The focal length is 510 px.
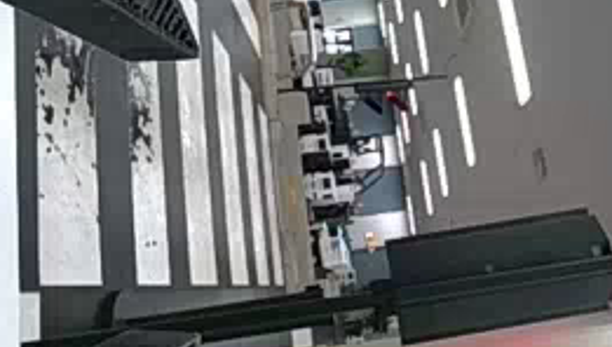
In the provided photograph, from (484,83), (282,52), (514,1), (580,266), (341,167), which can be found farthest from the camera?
(341,167)

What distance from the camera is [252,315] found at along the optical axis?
154.7 centimetres

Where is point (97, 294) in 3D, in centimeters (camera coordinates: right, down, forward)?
(-83.8, 49.6, 219.5)

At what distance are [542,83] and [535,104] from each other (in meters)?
0.266

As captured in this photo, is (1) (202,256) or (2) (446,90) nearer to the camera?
(1) (202,256)

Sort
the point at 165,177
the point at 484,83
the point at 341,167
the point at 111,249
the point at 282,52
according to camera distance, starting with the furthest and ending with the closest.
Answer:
1. the point at 341,167
2. the point at 282,52
3. the point at 484,83
4. the point at 165,177
5. the point at 111,249

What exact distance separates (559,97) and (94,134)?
3.187 m

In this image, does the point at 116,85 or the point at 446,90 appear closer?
the point at 116,85

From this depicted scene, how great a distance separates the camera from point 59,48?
2.205 meters

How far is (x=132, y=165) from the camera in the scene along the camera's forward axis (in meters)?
2.705

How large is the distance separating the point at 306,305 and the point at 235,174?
10.999 ft

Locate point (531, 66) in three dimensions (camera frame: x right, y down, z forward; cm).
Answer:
(196.0, -93.6, 423.6)

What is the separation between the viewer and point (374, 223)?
1259.1 centimetres

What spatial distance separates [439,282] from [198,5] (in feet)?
11.680

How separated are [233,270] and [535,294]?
121.74 inches

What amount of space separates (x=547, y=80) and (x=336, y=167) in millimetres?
6827

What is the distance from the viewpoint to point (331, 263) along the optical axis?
9.596m

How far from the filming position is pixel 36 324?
179.3 centimetres

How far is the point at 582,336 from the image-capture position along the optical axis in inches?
80.80

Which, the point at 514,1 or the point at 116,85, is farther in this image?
the point at 514,1

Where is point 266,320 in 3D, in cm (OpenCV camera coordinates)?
(-11.4, 43.9, 153.9)

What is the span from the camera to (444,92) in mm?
8229

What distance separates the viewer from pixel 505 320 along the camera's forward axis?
1562 mm
